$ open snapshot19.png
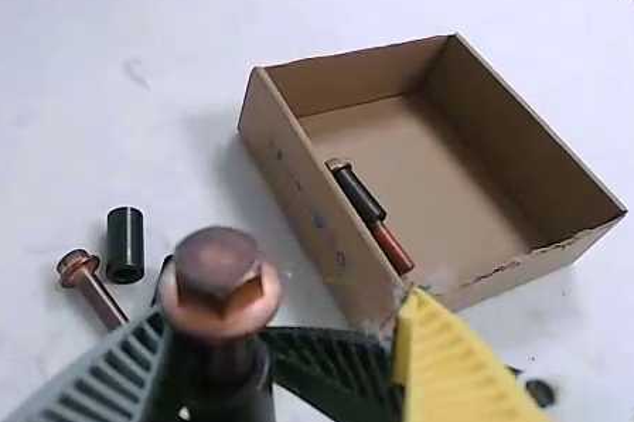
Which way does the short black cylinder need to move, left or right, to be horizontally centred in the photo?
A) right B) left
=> A
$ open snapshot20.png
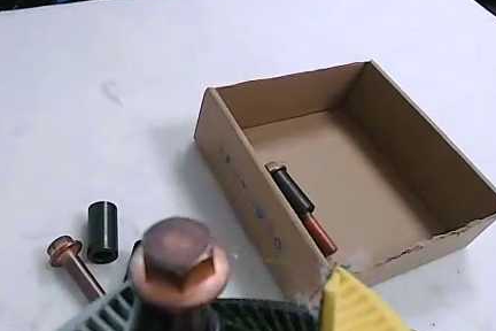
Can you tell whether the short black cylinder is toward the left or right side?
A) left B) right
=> A
